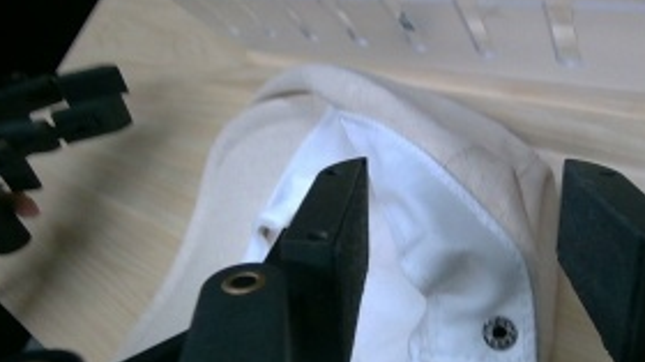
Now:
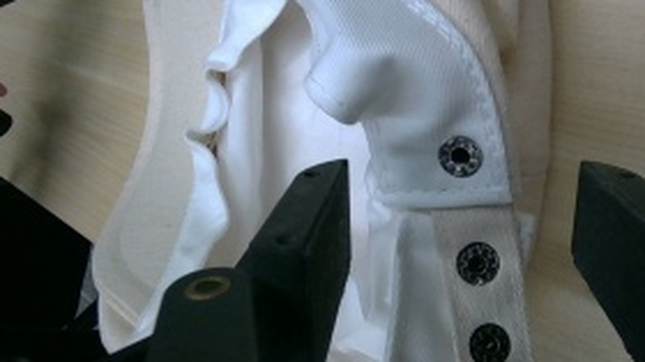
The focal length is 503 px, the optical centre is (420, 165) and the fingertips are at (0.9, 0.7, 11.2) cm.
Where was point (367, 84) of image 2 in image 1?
[445, 269]
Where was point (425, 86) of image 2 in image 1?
[483, 276]
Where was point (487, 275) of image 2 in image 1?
out of view
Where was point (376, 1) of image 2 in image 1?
[456, 211]
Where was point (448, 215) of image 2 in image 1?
out of view
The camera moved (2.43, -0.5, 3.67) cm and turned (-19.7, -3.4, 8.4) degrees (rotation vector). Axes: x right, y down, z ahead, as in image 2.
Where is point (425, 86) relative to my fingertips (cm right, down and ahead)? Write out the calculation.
Same point in image 1: (483, 276)
Lens distortion: small
With the camera's turn undone = (483, 276) rotated by (19.7, 3.4, -8.4) degrees = (516, 89)
Parallax in x = 516 - 425 = 91 px
Pixels from centre = 516 - 420 = 96 px
Depth = (focal length * move right - pixels from centre * move ahead) / parallax = (503 * 2.43 - 96 * 3.67) / 91 = (1222.29 - 352.32) / 91 = 869.97 / 91 = 9.6 cm
Right of the camera = (x - centre x) * depth / focal length = (425 - 420) * 9.6 / 503 = 0.1 cm
Down from the camera = (y - centre y) * depth / focal length = (86 - 165) * 9.6 / 503 = -1.5 cm
From the fingertips = (right, down, depth) - fingertips = (0.1, -1.5, 9.6) - (0.9, 0.7, 11.2) = (-0.8, -2.2, -1.6) cm
Between the fingers? no
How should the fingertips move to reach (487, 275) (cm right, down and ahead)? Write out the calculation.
Same point in image 1: out of view, so can't triangulate
Estimated depth ≈ 10.6 cm
Right of the camera = (x - centre x) * depth / focal length = (487 - 420) * 10.6 / 503 = 1.4 cm
Down from the camera = (y - centre y) * depth / focal length = (275 - 165) * 10.6 / 503 = 2.3 cm
From the fingertips = (right, down, depth) - fingertips = (1.4, 2.3, 10.6) - (0.9, 0.7, 11.2) = (0.5, 1.6, -0.6) cm
Between the fingers? maybe
